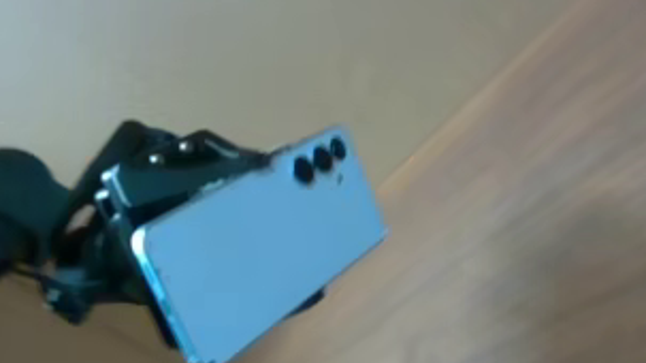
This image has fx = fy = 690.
What's the camera depth reading for point (276,171)?
Answer:
34.1 cm
Compute the depth of point (239,163) in camera coordinates.
Answer:
33.7 cm
Which is closer to the camera if you compare point (248,159) and point (367,124)?
Answer:
point (248,159)
Calculate the distance from point (248,159) to point (233,208).
Answer:
3.0 cm
